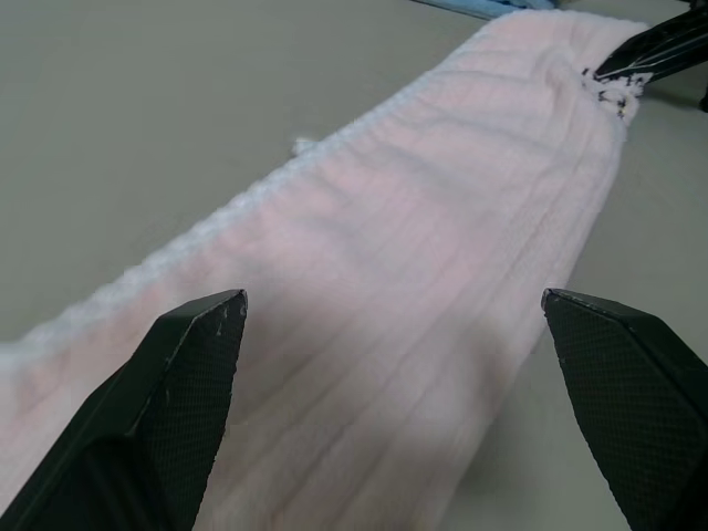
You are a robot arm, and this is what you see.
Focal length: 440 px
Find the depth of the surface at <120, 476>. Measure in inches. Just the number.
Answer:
2.2
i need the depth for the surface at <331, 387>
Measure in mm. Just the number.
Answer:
140
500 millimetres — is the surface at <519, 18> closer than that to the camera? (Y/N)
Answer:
Y
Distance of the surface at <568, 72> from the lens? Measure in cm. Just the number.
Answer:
28.4
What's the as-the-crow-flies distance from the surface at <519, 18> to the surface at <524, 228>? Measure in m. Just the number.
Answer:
0.222
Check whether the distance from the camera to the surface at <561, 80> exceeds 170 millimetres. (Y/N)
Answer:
Y
